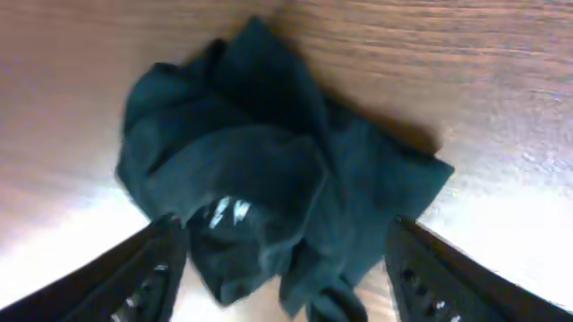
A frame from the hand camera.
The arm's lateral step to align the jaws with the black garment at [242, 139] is 2.2 cm left.
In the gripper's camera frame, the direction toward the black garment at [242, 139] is up.
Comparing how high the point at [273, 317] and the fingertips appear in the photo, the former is lower.
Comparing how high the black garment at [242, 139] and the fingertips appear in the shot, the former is higher.
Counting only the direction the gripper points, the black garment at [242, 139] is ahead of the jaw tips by 7.2 cm.
